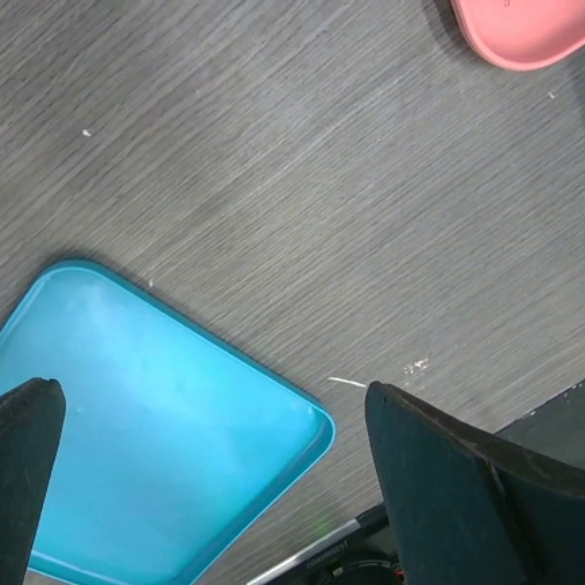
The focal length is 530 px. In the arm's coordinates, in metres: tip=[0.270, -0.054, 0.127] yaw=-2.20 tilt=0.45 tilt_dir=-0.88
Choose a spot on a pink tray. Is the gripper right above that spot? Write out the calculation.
Pink tray: at (522, 34)
Going straight down, the gripper lands at: (186, 262)
Gap right in the image ≈ 0.144 m
Gap up in the image ≈ 0.098 m
Image right, in the arm's axes = (cos(yaw), sin(yaw)) = (cos(-2.20), sin(-2.20)) = (-0.589, -0.808)
Image up, in the arm's axes = (-sin(yaw), cos(yaw)) = (0.808, -0.589)
Move = gap right × image right + gap up × image up = 0.144 × (-0.589, -0.808) + 0.098 × (0.808, -0.589) = (-0.006, -0.174) m
New position = tip + move = (0.270, -0.054) + (-0.006, -0.174) = (0.264, -0.228) m
Distance to move = √((-0.006)² + (-0.174)²) = 0.174 m
Lined up (within 0.02 m)? 0.174 ≥ 0.02, so no
